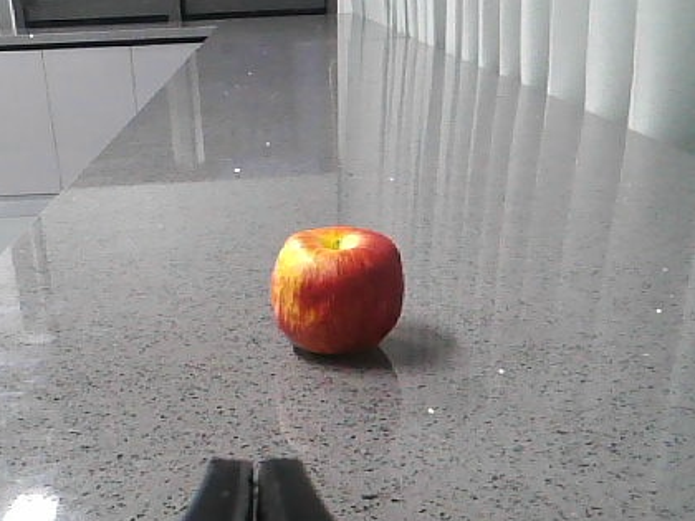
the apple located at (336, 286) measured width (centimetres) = 6.8
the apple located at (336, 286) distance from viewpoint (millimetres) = 409
